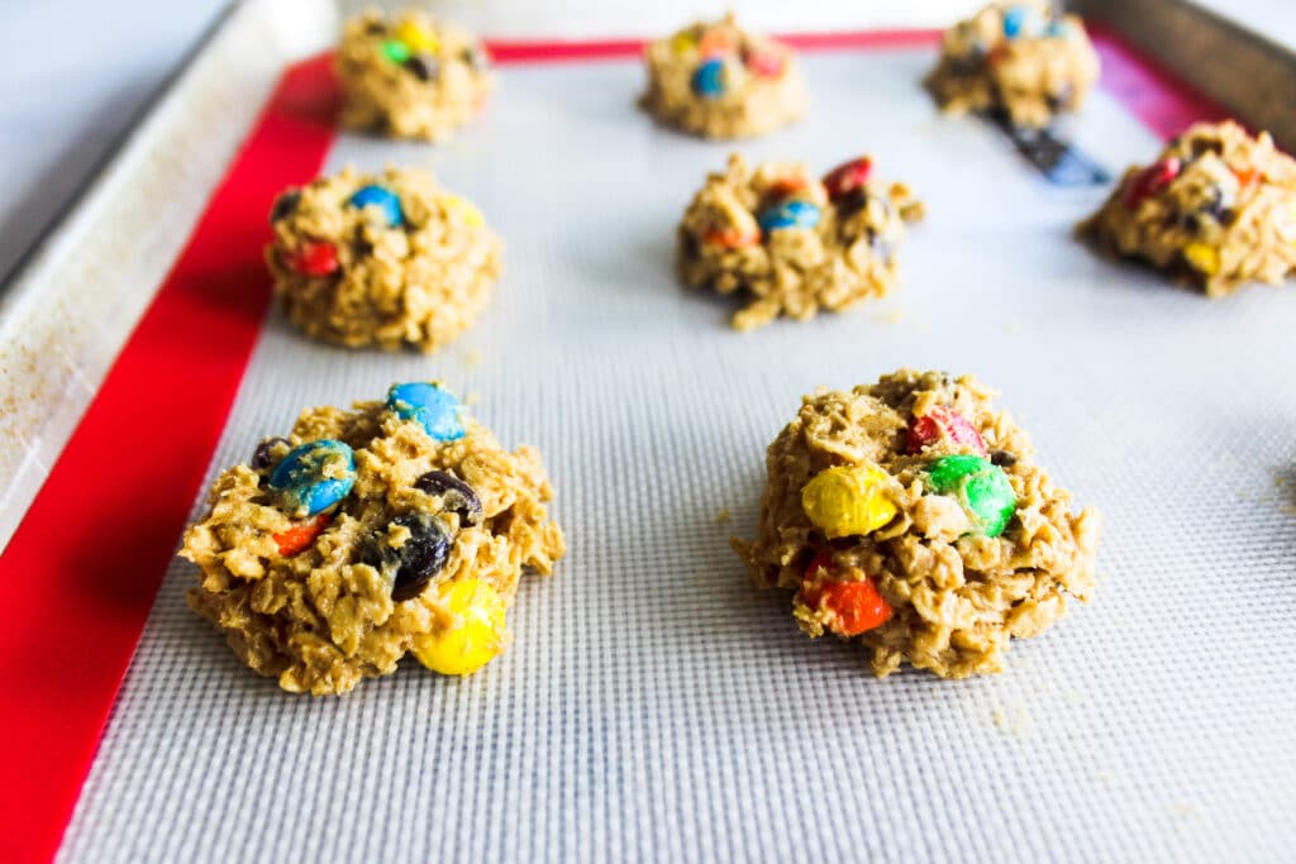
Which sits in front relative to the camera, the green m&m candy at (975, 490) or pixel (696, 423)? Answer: The green m&m candy at (975, 490)
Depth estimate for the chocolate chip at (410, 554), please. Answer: 16.4 centimeters
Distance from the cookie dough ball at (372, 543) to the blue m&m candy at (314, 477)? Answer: 1.5 centimeters
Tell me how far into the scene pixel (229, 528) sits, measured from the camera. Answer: 16.8 centimeters
